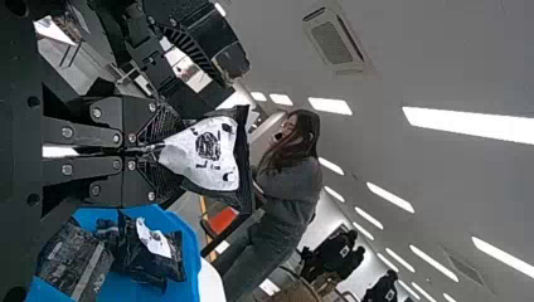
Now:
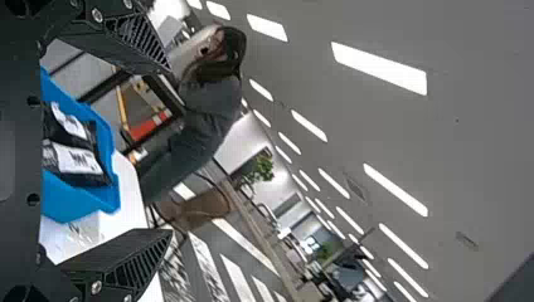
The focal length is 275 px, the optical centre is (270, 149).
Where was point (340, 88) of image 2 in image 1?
[422, 153]
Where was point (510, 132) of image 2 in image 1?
out of view
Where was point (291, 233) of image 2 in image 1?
out of view
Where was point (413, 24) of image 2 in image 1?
[503, 71]
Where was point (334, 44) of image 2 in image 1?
[406, 109]
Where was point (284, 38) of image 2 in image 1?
[348, 112]
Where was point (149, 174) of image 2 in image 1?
[231, 271]
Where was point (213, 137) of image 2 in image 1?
[296, 226]
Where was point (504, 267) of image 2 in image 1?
out of view
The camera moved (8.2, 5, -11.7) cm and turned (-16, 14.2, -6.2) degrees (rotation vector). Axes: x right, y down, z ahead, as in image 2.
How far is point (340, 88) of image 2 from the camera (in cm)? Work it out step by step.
Same point in image 1: (422, 153)
Lens distortion: small
With the camera's turn undone = (422, 153) rotated by (16, -14.2, 6.2) degrees = (348, 90)
Shift in x = 348 - 340 = 8 px, too small to triangulate
Depth ≈ 377.7 cm
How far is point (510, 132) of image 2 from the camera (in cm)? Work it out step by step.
Same point in image 1: out of view, so can't triangulate
Depth ≈ 205.6 cm
